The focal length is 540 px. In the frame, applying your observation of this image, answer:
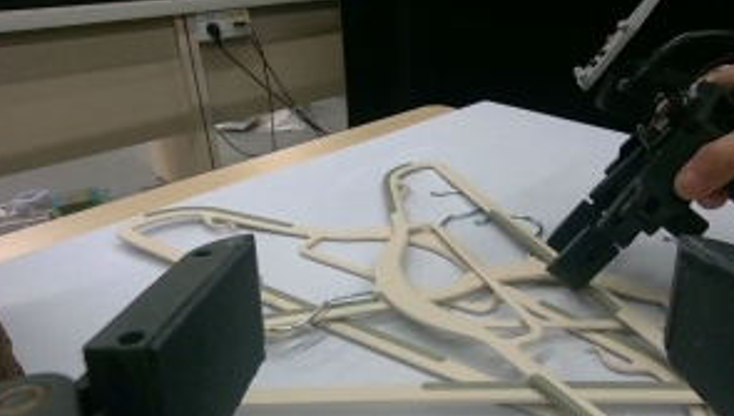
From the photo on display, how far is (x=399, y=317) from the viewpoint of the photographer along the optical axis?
1.088 ft

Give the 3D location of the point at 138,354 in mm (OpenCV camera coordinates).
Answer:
(-27, 17, 66)

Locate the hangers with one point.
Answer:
(454, 302)

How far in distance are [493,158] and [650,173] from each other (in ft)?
0.902

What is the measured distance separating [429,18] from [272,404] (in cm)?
124.0

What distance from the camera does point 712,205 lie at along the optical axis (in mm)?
288

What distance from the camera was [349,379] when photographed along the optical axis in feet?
0.938

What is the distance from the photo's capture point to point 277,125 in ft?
6.843

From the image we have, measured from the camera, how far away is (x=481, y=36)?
4.100ft

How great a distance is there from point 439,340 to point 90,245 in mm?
288

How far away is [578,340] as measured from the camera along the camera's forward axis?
0.296 m

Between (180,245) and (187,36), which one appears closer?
(180,245)

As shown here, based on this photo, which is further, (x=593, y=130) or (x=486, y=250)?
(x=593, y=130)

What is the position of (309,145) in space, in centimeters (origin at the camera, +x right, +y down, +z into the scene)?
(-6.7, -7.5, 66.3)

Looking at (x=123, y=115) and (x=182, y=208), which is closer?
(x=182, y=208)

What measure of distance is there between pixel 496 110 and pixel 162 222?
424mm

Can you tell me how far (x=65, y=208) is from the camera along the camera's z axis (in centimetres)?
183.5

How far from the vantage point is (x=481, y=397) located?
26.3 cm
